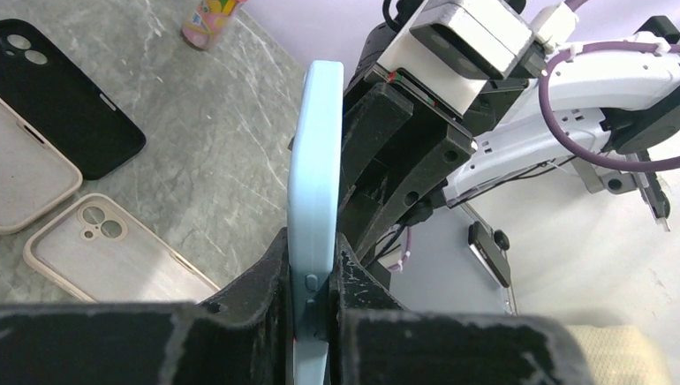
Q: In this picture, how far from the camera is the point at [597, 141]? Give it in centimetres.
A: roughly 43.2 centimetres
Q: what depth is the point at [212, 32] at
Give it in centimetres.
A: roughly 47.9 centimetres
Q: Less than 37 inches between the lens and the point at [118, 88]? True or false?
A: true
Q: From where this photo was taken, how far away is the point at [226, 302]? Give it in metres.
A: roughly 0.079 metres
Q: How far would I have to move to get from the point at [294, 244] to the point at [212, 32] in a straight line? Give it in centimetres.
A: roughly 46.7 centimetres
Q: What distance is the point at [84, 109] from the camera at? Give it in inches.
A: roughly 13.5 inches
